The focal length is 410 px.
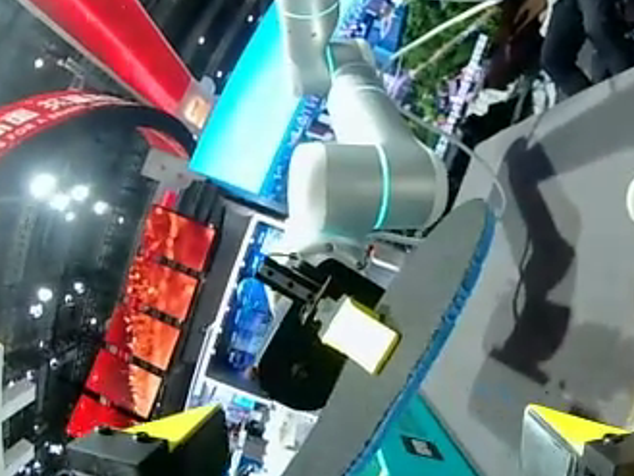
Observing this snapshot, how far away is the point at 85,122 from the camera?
472.5 centimetres

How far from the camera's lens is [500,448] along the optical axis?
0.423 meters

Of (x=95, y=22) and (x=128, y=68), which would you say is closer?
(x=95, y=22)

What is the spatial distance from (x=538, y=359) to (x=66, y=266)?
6.674 m

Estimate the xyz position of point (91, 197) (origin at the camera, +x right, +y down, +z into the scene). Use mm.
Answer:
(-3513, -663, 5601)

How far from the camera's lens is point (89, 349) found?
6480mm

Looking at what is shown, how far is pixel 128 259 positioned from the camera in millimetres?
6727

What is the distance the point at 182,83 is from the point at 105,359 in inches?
190.10

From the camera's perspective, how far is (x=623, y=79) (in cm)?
43.0

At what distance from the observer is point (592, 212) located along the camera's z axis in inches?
16.85

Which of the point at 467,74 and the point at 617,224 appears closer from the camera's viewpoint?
the point at 617,224

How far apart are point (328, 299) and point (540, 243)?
0.428 m

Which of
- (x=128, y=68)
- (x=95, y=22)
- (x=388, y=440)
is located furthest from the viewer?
(x=128, y=68)

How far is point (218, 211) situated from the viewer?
22.732ft

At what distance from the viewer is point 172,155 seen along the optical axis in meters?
6.762

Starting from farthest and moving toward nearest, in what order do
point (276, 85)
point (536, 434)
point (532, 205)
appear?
point (276, 85), point (532, 205), point (536, 434)

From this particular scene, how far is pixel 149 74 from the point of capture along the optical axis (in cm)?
490.3

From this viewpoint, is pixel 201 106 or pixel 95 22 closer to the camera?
pixel 95 22

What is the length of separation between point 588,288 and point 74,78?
5768 millimetres

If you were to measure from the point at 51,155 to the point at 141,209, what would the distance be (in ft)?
8.086

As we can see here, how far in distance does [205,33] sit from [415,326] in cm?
753.2

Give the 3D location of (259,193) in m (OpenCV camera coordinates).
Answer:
(-0.350, -0.265, 2.428)

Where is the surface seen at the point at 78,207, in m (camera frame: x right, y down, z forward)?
(-3.628, -0.512, 5.376)
